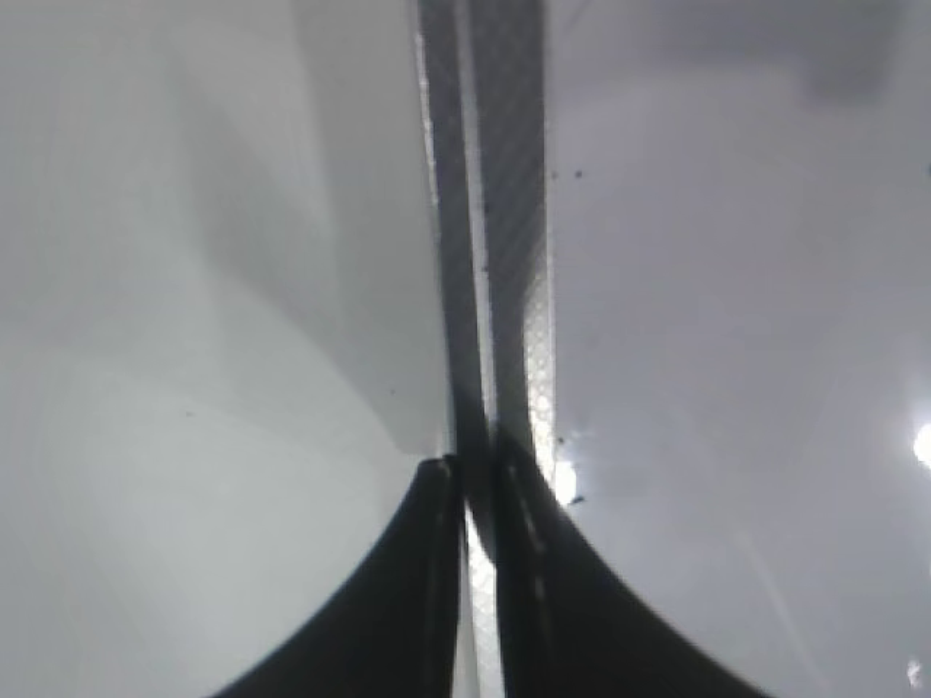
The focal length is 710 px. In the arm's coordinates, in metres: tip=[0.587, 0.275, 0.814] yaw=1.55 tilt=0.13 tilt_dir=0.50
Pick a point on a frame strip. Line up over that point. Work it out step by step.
Frame strip: at (488, 218)
Going straight down, the gripper lands at: (472, 450)
Error right in the picture: about 0.001 m
Error up in the picture: about 0.049 m
Picture right, in the arm's axes = (cos(yaw), sin(yaw)) = (cos(1.55), sin(1.55)) = (0.021, 1.000)
Picture up, in the arm's axes = (-sin(yaw), cos(yaw)) = (-1.000, 0.021)
Move = error right * picture right + error up * picture up = 0.001 * (0.021, 1.000) + 0.049 * (-1.000, 0.021) = (-0.049, 0.002) m
Target = tip + move = (0.587, 0.275) + (-0.049, 0.002) = (0.538, 0.277) m
Length of the move = sqrt((-0.049)^2 + 0.002^2) = 0.049 m
Lined up already (within 0.02 m)? 0.049 >= 0.02, so no
